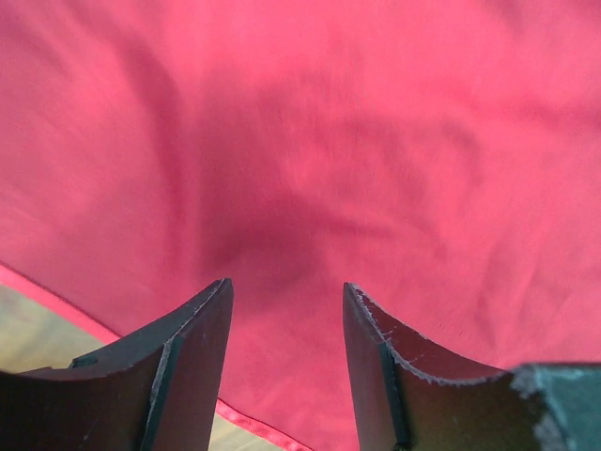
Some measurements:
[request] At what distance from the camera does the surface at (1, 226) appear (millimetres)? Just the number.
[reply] 149
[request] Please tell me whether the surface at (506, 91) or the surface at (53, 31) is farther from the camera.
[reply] surface at (506, 91)
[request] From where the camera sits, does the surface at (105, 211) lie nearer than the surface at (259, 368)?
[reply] yes
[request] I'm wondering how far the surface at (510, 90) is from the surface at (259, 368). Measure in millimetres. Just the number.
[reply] 181
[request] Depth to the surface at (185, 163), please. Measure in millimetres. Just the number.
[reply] 149
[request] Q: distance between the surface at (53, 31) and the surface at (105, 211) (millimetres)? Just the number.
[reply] 67
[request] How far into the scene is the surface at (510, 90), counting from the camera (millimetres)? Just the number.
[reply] 156
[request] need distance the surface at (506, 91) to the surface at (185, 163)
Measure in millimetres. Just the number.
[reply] 139
